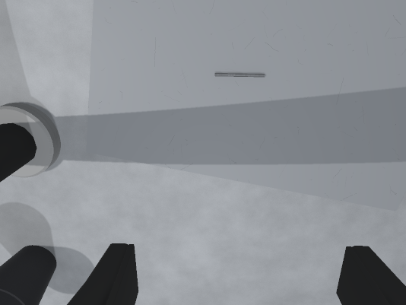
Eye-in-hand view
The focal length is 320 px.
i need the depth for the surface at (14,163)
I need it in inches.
13.7 inches
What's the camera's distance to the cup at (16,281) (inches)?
15.5 inches
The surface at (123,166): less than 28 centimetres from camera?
no
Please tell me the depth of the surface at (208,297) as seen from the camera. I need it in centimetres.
49.0 centimetres
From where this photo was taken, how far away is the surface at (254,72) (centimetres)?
37.0 centimetres
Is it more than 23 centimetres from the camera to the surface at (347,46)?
yes
